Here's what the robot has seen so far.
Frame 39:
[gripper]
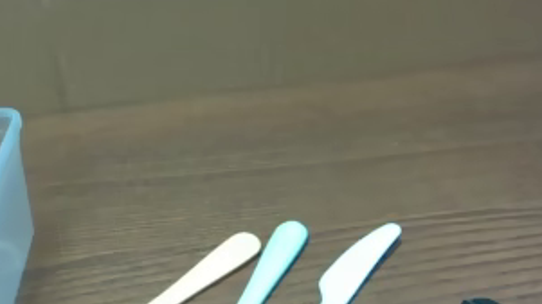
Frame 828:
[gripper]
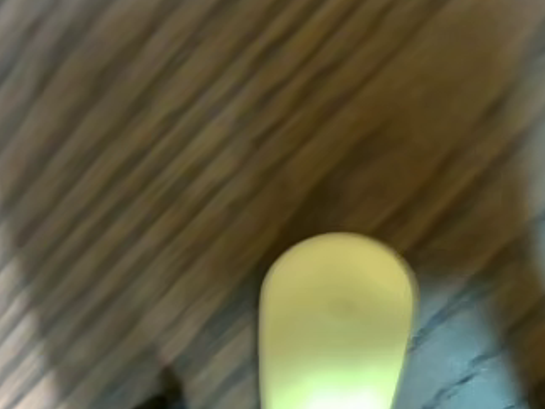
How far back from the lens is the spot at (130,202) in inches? 3.3
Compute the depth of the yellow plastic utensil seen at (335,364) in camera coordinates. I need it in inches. 3.2
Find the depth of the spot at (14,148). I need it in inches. 3.3
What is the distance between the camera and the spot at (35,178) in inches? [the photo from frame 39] 19.3
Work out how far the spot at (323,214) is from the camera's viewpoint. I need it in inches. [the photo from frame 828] 3.1
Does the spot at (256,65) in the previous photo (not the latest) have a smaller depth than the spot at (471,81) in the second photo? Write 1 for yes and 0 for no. 0
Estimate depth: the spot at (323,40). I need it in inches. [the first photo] 24.6
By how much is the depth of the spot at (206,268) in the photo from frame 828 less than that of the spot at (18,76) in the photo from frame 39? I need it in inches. 19.6
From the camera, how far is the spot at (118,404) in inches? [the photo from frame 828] 3.9
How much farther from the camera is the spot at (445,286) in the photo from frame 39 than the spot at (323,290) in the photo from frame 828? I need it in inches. 11.5
